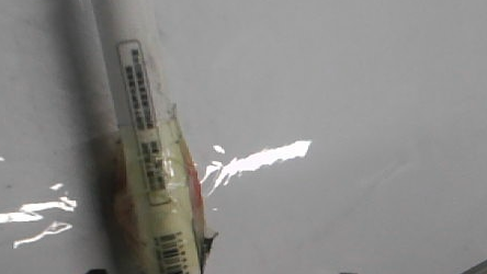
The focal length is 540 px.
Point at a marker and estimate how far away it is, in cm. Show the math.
Position in the image: (160, 170)
Opposite edges: (126, 179), (193, 167)
Span in pixels = sqrt((193 - 126)^2 + (179 - 167)^2) = 68 px
Real span: about 1.8 cm
Distance from the camera = focal length * real span / span in pixels = 540 * 1.8 / 68 = 14.3 cm
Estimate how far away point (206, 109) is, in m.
0.16
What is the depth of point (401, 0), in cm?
22.7
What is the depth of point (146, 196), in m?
0.13
